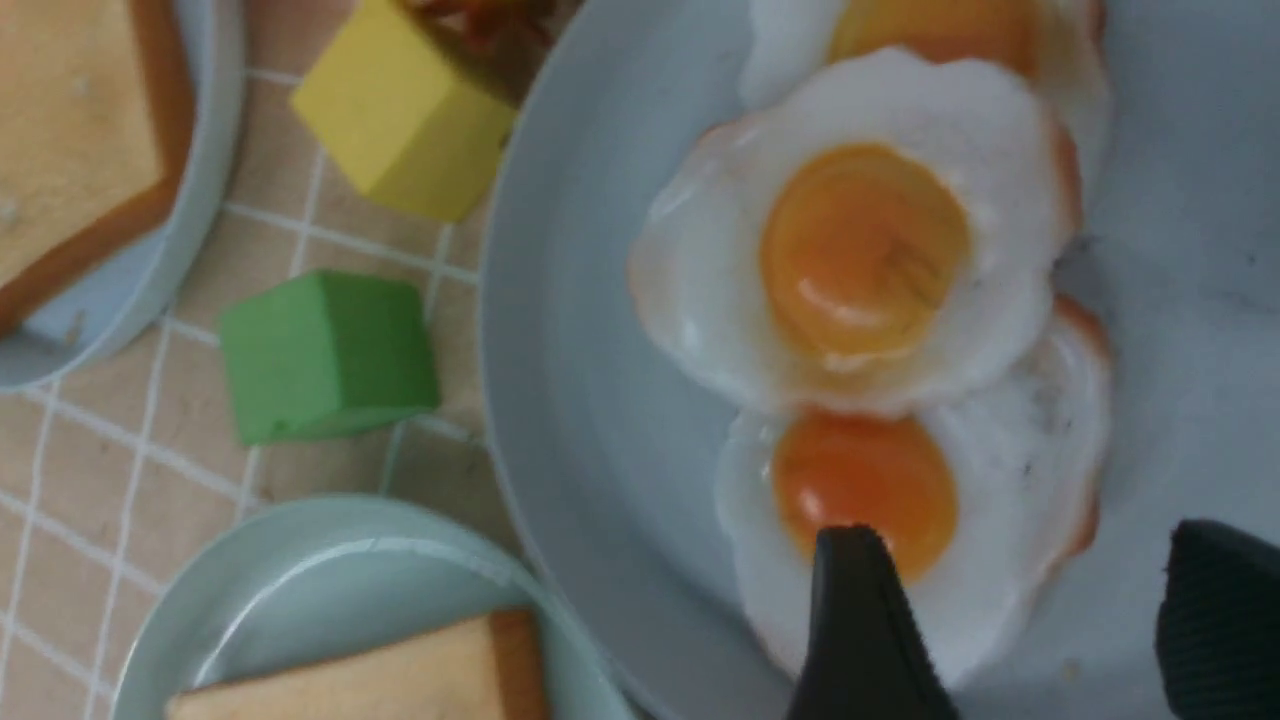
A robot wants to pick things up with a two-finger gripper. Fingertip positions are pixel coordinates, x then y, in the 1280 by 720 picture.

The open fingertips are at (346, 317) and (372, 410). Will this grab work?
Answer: No

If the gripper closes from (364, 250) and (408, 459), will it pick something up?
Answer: Yes

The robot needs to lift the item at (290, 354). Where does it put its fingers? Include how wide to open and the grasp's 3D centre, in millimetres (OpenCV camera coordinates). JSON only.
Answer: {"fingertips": [[331, 260], [388, 471]], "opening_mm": 60, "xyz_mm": [-79, -4, 240]}

